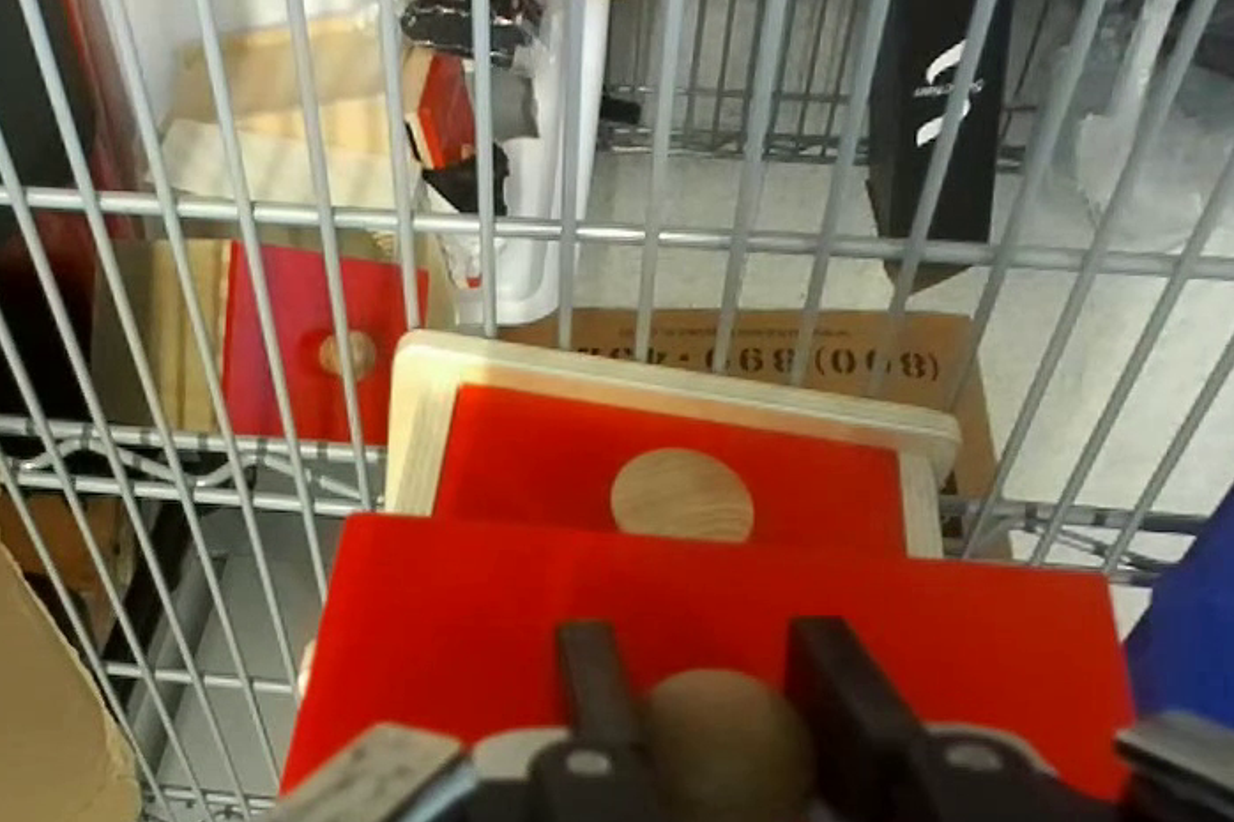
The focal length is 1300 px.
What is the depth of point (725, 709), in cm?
16.3
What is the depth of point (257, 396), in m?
0.597
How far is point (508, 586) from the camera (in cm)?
21.6
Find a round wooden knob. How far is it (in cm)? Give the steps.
Position in the image: (679, 495)
Opposite edges: (613, 487), (750, 500)
Span in pixels = sqrt((750 - 613)^2 + (500 - 487)^2) = 138 px
True span ≈ 3.3 cm
Depth = focal length * true span / span in pixels = 1300 * 3.3 / 138 = 31.1 cm
